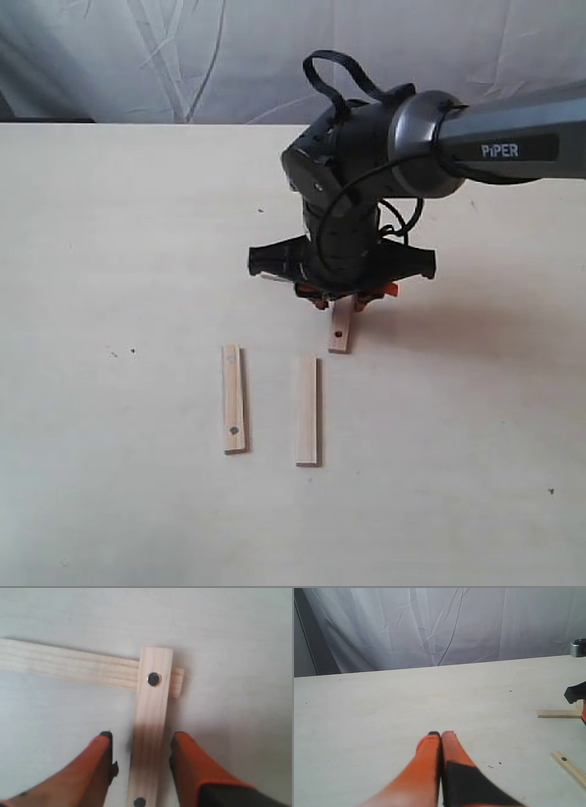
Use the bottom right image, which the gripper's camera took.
Query: Camera-wise, the plain stick at 559,713 or the holed stick at 570,767, which is closer?
Result: The holed stick
Query: Let me know the depth of the spot at 382,635. Measure in inches.
Result: About 32.1 inches
Query: Give the range difference of the spot at 569,680 relative to the spot at 495,727. Measure in inches.
Result: About 6.6 inches
Query: Check whether the spot at 346,610 lies at a greater depth than the spot at 361,746. Yes or no?
Result: Yes
Query: Give me the range from the camera to the spot at 433,648. Measure in inches.
Result: About 33.1 inches
Query: Find out if the spot at 379,598 is farther than 20 inches from the camera
Yes or no?
Result: Yes
